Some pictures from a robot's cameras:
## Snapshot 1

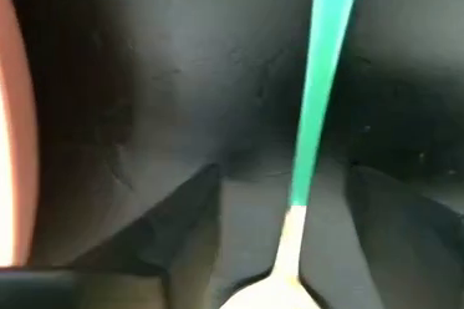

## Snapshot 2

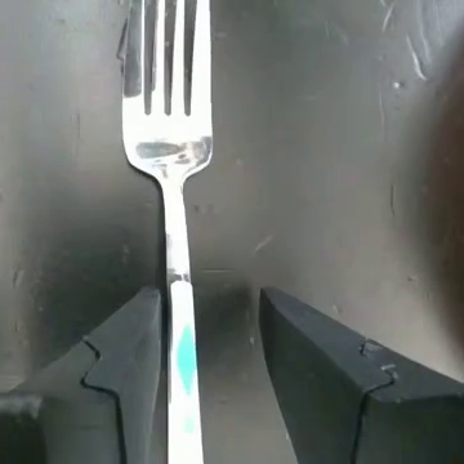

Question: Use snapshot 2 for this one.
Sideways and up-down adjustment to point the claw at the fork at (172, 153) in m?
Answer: 0.011 m left / 0.039 m up

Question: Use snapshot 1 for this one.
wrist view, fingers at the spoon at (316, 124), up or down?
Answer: Up

